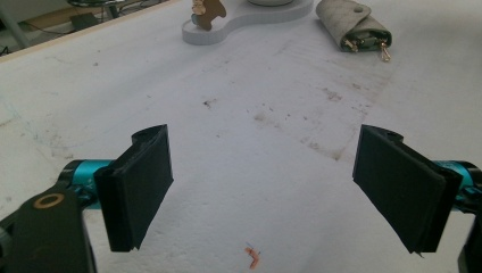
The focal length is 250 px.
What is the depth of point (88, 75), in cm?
26.3
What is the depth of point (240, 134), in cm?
19.5
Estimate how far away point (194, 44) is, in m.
0.309
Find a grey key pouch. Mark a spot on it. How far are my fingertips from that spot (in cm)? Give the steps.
Where the fingertips would meet: pixel (262, 152), depth ~ 11.4 cm
Grey key pouch: pixel (357, 31), depth ~ 27.8 cm
Ahead = object depth - fingertip depth = 27.8 - 11.4 = 16.4 cm
Right of the fingertips ~ 12.2 cm
Down from the fingertips ~ -12.7 cm
Distance = sqrt(ahead**2 + right**2 + down**2) = sqrt(16.4**2 + 12.2**2 + (-12.7)**2) = 24.1 cm
